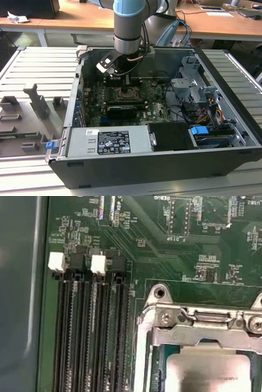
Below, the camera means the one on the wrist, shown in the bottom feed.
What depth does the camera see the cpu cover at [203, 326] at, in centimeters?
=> Roughly 16.3 centimeters
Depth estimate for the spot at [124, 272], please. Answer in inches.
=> Roughly 6.2 inches
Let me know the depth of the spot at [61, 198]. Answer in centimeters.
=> Roughly 17.8 centimeters
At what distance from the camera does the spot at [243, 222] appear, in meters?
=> Roughly 0.164 meters
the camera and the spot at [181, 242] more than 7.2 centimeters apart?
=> Yes
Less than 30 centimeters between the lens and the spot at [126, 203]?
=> Yes
